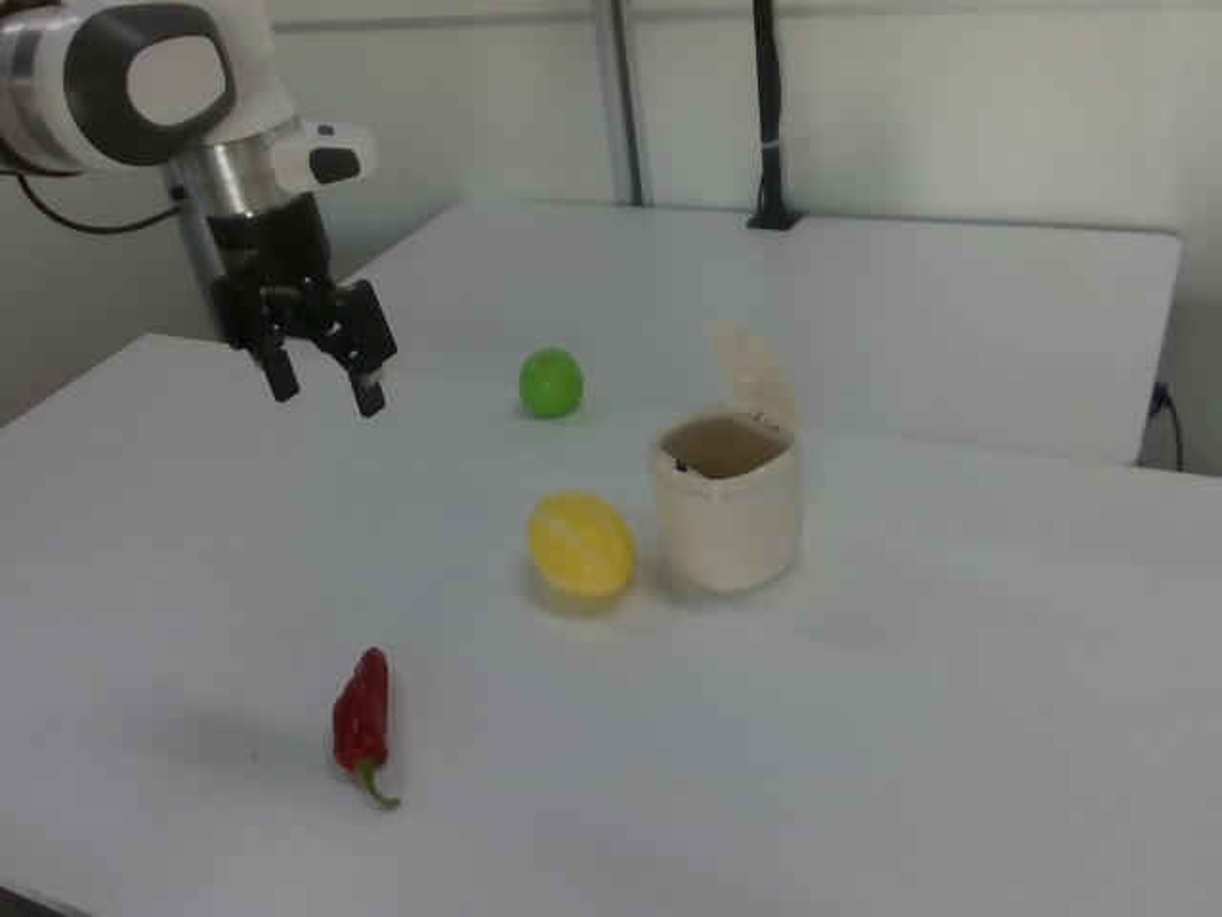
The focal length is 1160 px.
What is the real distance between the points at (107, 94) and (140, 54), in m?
0.030
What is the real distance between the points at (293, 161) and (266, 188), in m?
0.025
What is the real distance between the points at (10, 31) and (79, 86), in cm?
6.8
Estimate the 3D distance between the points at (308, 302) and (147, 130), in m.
0.183
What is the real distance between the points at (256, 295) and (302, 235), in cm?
7.6
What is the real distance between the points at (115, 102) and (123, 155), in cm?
3.3
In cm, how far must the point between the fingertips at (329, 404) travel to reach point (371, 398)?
5.8
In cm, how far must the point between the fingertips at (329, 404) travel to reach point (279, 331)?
6.9
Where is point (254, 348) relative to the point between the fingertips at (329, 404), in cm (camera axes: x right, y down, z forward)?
-5.4, -4.2, -1.0
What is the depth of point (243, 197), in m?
0.761
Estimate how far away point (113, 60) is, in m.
0.641
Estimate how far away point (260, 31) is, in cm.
73.8
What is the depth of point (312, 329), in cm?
82.6
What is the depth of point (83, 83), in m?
0.638
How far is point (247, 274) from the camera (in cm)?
79.8
